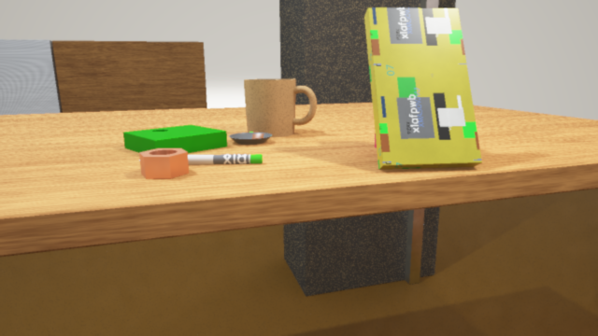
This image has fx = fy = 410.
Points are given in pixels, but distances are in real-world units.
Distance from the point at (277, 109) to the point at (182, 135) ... 0.150 m
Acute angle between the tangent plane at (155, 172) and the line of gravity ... 0°
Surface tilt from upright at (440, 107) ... 28°
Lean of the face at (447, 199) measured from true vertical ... 1°
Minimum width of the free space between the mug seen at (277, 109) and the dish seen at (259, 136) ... 0.012 m
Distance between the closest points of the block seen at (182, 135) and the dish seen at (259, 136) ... 0.012 m
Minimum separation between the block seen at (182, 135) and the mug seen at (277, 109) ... 0.070 m
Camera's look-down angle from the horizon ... 14°
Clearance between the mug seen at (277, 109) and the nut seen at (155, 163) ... 0.192 m
